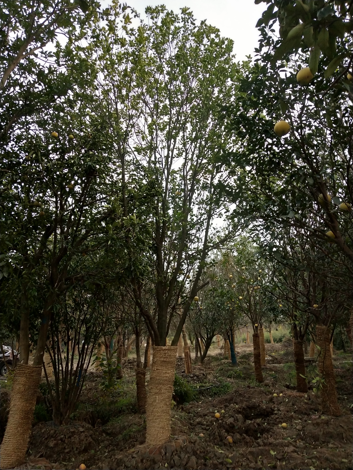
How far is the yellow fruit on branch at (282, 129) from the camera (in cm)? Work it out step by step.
Edge pixels: (273, 128), (290, 128)
Physical size ≈ 14.1 cm
Size in the image = 290 − 273 = 17 px
Focal length ≈ 290 px
Distance from the camera = focal length × physical size ÷ size in the image = 290 × 14.1 ÷ 17 = 240.5 cm
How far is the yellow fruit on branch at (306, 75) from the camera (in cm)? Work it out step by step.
Edge pixels: (305, 67), (305, 85)
Physical size ≈ 11.2 cm
Size in the image = 85 − 67 = 18 px
Distance from the camera = focal length × physical size ÷ size in the image = 290 × 11.2 ÷ 18 = 180.4 cm
